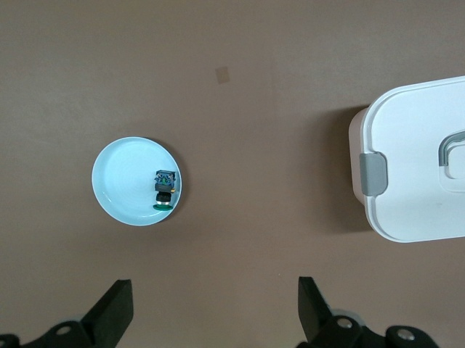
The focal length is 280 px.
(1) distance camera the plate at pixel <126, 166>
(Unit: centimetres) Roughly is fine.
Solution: 58 centimetres
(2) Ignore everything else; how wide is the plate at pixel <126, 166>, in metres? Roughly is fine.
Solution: 0.18 metres
